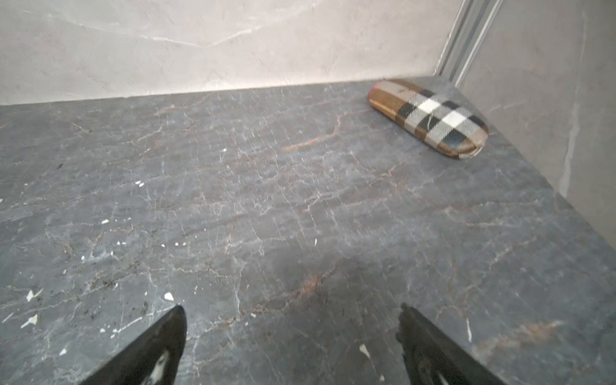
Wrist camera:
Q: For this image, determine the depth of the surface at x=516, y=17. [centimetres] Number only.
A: 30.6
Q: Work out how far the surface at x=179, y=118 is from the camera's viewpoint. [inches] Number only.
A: 13.5
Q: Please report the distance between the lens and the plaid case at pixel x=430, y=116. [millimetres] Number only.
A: 262
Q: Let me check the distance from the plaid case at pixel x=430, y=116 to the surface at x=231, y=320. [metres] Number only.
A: 0.294
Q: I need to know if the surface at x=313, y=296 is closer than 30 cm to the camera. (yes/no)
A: yes
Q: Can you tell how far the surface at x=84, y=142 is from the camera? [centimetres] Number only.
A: 31.8
